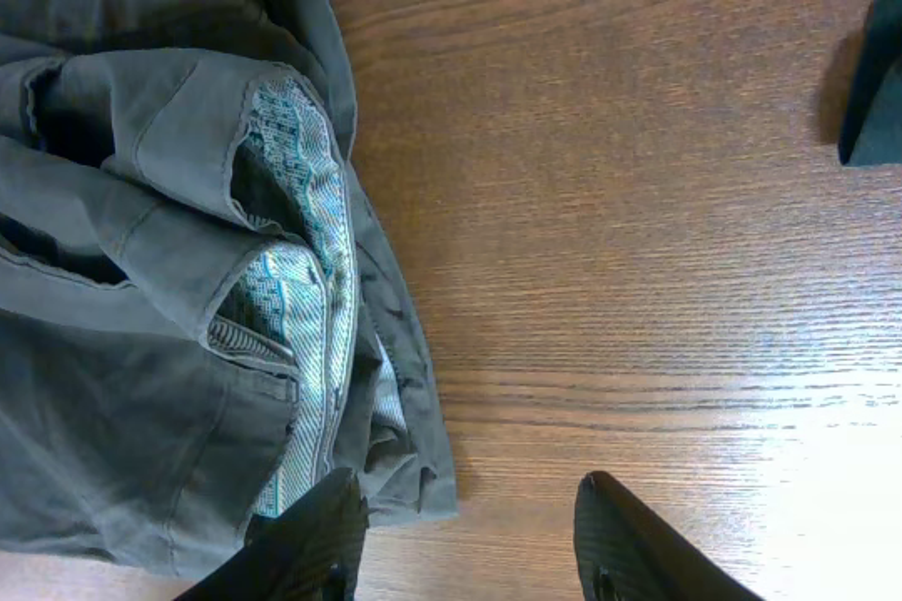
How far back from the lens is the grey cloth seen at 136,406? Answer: Along the camera's viewing axis, the grey cloth seen at 136,406 is 24.3 centimeters out.
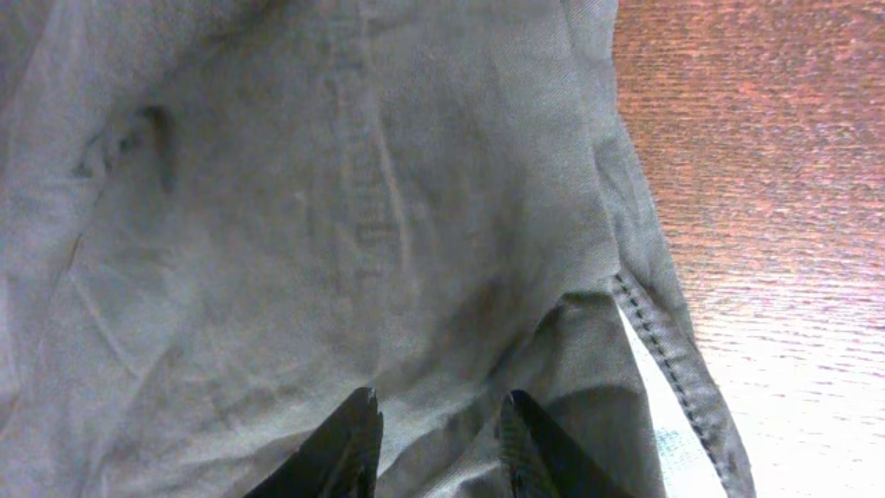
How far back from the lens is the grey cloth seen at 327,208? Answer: Along the camera's viewing axis, the grey cloth seen at 327,208 is 13.7 centimeters out.
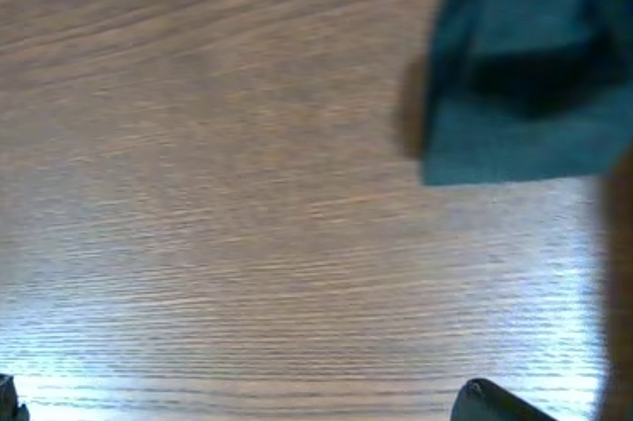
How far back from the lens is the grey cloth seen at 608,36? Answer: Along the camera's viewing axis, the grey cloth seen at 608,36 is 14.8 centimeters out.
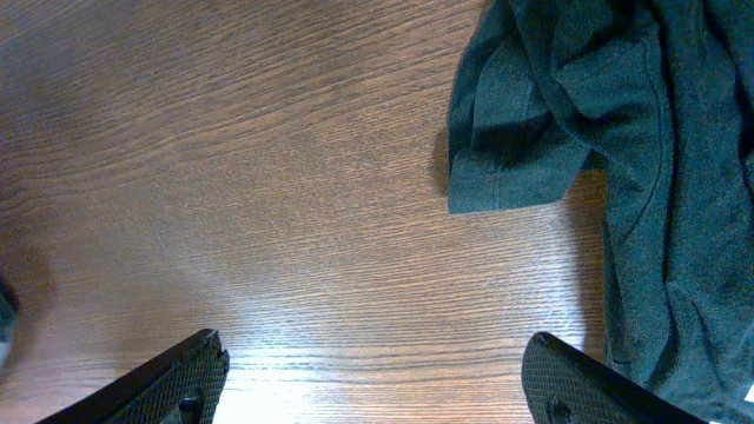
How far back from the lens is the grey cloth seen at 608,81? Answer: Along the camera's viewing axis, the grey cloth seen at 608,81 is 13.5 centimeters out.
